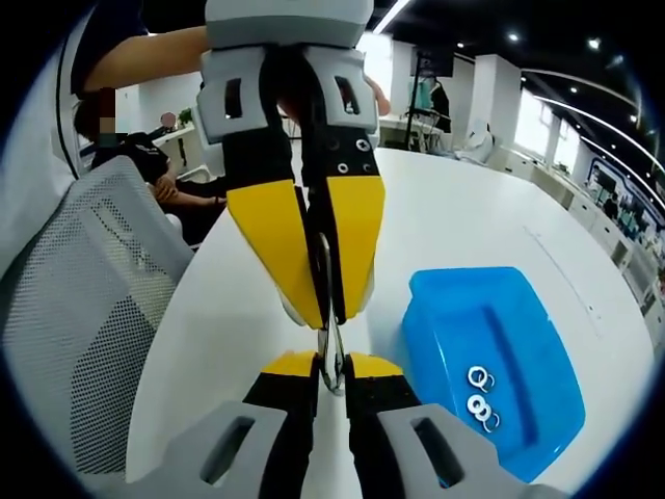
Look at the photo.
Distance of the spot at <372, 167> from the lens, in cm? 7.3 cm
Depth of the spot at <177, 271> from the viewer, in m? 0.213 m
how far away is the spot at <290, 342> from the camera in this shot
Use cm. 15.8 cm
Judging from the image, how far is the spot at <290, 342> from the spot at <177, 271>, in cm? 17.0 cm
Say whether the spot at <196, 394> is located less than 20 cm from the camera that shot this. Yes
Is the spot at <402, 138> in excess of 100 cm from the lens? Yes
